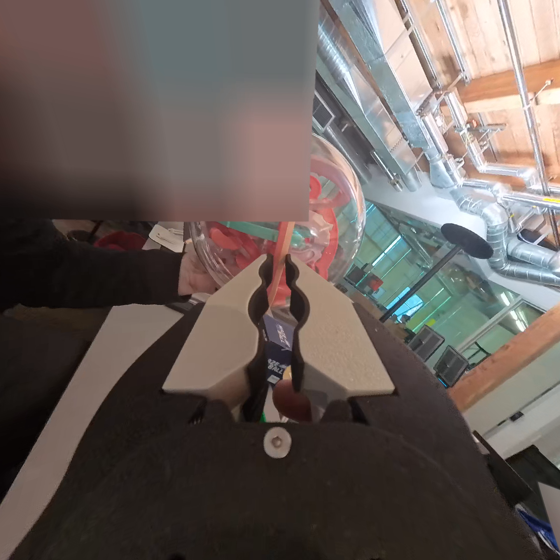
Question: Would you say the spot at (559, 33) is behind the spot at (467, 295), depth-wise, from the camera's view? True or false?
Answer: False.

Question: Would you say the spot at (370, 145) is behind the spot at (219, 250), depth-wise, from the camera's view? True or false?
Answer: True.

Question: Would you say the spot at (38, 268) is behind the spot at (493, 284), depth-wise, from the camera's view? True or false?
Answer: False.

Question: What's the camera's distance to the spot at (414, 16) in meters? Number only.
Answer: 2.35

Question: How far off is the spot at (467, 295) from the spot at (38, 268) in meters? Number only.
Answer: 5.77

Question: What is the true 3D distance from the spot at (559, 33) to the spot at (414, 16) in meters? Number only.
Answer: 1.24

